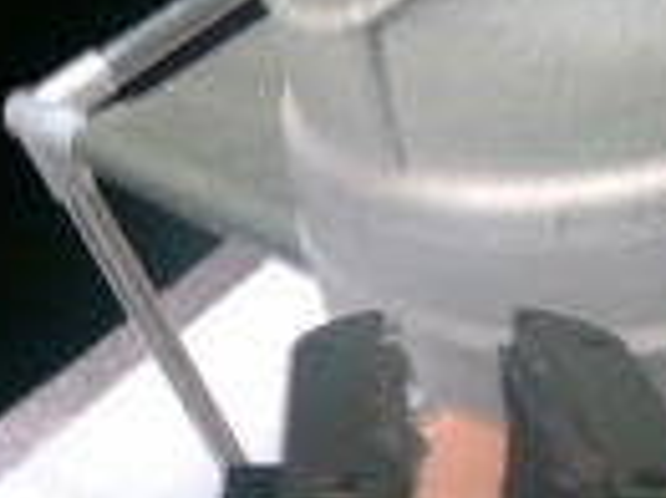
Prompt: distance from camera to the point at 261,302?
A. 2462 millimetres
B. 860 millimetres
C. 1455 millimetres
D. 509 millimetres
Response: D

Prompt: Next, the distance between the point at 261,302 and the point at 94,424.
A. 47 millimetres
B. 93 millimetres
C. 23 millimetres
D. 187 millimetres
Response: B

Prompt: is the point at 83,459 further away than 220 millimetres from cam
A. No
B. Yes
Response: B

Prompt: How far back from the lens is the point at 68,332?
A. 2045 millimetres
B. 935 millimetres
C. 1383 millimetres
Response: C

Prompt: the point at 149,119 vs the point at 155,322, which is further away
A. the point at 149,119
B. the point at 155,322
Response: B

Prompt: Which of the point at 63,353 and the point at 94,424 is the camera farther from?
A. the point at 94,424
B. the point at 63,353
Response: B

